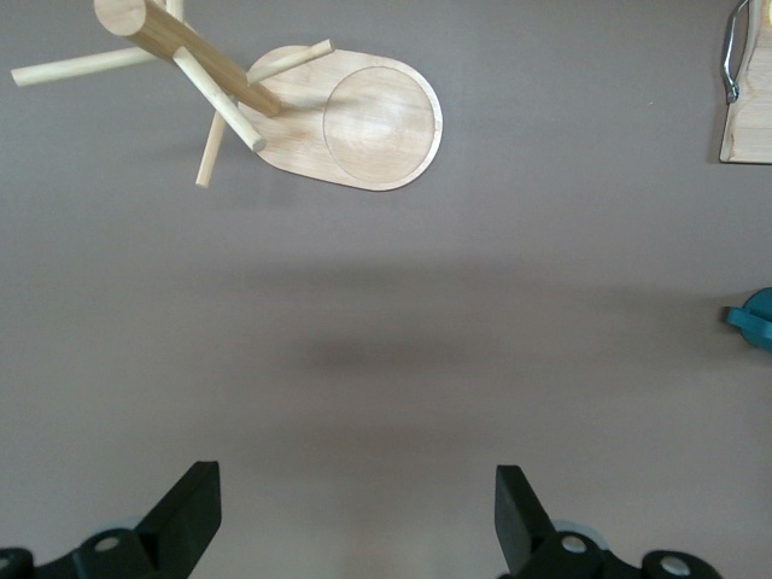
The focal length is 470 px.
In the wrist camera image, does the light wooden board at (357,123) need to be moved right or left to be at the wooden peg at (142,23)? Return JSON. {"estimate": "left"}
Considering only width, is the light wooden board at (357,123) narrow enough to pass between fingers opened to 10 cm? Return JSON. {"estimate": false}
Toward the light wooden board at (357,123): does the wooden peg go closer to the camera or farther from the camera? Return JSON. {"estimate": "farther"}
